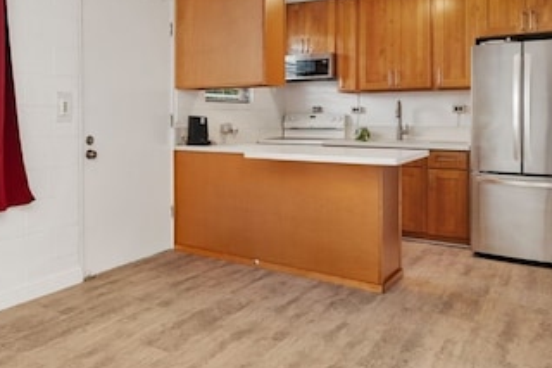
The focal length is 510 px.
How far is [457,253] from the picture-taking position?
471cm

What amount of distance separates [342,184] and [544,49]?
6.49ft

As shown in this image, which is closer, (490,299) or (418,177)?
(490,299)

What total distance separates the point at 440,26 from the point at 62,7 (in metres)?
3.44

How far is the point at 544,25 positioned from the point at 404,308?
261 cm

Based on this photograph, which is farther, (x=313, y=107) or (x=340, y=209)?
(x=313, y=107)

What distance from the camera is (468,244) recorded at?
487 cm

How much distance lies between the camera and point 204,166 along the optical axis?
14.6ft

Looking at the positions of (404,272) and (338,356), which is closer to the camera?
(338,356)

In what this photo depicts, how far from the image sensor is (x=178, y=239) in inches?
184

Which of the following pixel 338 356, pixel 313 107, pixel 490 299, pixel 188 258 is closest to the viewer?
pixel 338 356

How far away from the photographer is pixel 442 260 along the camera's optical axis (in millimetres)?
4482

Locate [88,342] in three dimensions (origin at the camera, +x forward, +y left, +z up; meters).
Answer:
(2.82, 1.01, -0.83)

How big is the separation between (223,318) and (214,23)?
236 centimetres

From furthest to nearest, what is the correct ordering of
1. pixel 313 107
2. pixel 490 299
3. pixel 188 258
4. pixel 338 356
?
pixel 313 107
pixel 188 258
pixel 490 299
pixel 338 356

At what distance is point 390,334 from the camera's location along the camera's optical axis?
2995 mm

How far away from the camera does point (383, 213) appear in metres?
3.59

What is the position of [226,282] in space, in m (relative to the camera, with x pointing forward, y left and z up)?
(3.82, 0.37, -0.69)

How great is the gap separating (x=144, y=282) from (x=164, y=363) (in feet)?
4.07

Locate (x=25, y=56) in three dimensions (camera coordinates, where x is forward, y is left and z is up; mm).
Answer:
(3155, 1637, 830)

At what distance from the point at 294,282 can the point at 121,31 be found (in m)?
2.34

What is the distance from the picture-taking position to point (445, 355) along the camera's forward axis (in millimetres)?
2764

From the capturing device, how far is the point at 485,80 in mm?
4292
